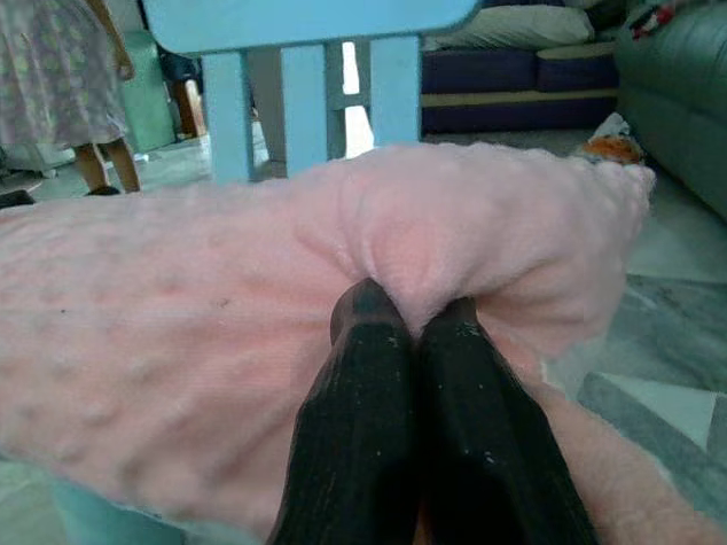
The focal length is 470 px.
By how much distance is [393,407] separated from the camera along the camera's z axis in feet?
0.201

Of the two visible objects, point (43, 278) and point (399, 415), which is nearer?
point (399, 415)

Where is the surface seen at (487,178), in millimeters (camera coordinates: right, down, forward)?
(30, -22, 111)

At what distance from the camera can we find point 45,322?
0.143 meters

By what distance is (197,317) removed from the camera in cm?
12.1

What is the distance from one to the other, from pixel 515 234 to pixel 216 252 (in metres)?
0.078

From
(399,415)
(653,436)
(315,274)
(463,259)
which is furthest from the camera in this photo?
(653,436)

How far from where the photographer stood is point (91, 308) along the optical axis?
5.49 inches

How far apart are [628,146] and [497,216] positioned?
156.1cm

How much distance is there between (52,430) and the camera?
0.130 m

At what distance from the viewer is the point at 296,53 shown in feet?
1.453

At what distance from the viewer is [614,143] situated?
4.705ft

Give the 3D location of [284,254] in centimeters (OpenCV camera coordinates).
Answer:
(-2.0, -0.5, 11.9)

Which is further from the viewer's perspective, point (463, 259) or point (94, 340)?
point (94, 340)

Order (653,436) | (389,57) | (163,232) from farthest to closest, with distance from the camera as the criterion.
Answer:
(653,436) > (389,57) > (163,232)

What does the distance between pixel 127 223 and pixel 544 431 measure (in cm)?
17.1

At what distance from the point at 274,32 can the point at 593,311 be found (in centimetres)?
42.3

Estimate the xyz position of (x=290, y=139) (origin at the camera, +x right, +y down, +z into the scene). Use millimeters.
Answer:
(-73, -134, 470)

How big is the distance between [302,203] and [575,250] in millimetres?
70

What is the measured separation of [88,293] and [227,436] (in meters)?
0.070

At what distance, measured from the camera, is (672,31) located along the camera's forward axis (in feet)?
3.672

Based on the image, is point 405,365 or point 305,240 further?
point 305,240

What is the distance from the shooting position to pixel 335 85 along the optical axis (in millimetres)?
469
